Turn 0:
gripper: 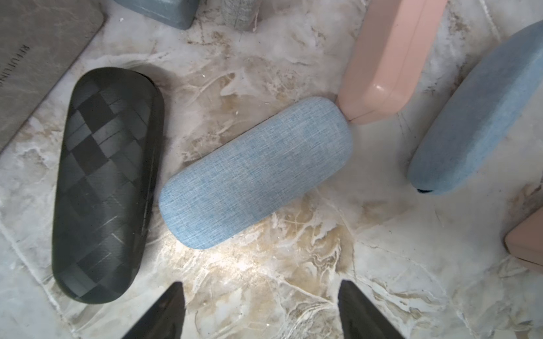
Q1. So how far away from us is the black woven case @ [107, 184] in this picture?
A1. The scene depth at the black woven case @ [107, 184] is 14.4 cm.

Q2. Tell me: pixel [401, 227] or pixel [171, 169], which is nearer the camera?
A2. Weighing pixel [401, 227] against pixel [171, 169] for camera distance, the nearer is pixel [171, 169].

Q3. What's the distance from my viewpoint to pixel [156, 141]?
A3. From the lens, pixel [156, 141] is about 16.4 cm away.

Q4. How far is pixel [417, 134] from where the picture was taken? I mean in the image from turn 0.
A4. Pixel [417, 134] has a depth from the camera of 22.3 cm.

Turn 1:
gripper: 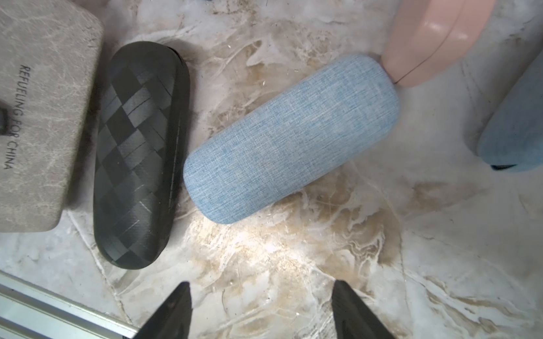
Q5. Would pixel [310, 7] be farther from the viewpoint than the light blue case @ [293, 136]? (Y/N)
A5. Y

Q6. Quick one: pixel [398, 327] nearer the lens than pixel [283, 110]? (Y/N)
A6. N

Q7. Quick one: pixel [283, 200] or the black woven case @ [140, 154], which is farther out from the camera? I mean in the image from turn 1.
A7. In terms of distance to the camera, between the black woven case @ [140, 154] and pixel [283, 200] the larger belongs to pixel [283, 200].

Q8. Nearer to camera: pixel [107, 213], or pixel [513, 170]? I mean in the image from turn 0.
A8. Of pixel [107, 213] and pixel [513, 170], the camera is closer to pixel [107, 213].

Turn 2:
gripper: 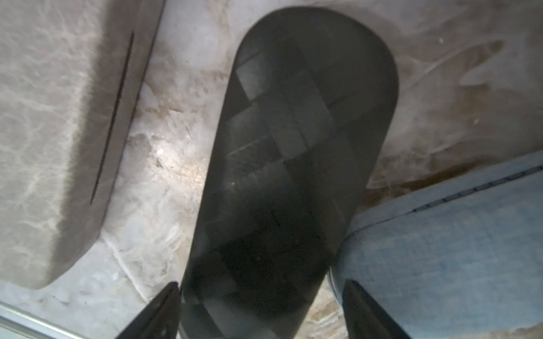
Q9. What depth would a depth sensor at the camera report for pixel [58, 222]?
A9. The range from the camera to pixel [58, 222] is 8.7 cm.

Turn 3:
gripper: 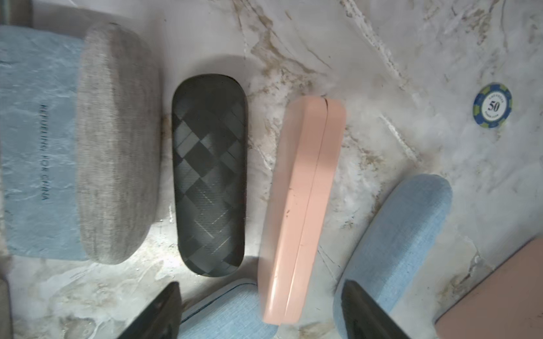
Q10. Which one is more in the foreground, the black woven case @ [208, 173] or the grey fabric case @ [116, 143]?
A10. The black woven case @ [208, 173] and the grey fabric case @ [116, 143] differ in depth, and the closer of them is the grey fabric case.

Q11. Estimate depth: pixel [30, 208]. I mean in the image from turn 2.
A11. Pixel [30, 208] lies at roughly 8.4 cm from the camera.

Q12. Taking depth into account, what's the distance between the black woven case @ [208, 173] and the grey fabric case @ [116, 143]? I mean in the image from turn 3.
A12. distance from the black woven case @ [208, 173] to the grey fabric case @ [116, 143] is roughly 6.2 cm

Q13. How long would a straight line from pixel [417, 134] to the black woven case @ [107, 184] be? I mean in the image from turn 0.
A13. The black woven case @ [107, 184] lies at a distance from pixel [417, 134] of about 27.0 cm.

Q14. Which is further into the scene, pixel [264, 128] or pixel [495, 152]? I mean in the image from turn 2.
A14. Of pixel [264, 128] and pixel [495, 152], the one farther from the camera is pixel [495, 152].

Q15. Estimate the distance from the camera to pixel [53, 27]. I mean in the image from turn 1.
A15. By my estimate, pixel [53, 27] is 15.3 cm from the camera.

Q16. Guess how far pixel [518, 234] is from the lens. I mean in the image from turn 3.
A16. The photo places pixel [518, 234] at a depth of 26.5 cm.

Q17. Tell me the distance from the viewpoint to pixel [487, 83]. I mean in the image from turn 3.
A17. The depth of pixel [487, 83] is 22.7 cm.

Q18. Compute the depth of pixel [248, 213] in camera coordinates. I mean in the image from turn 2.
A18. The photo places pixel [248, 213] at a depth of 8.3 cm.

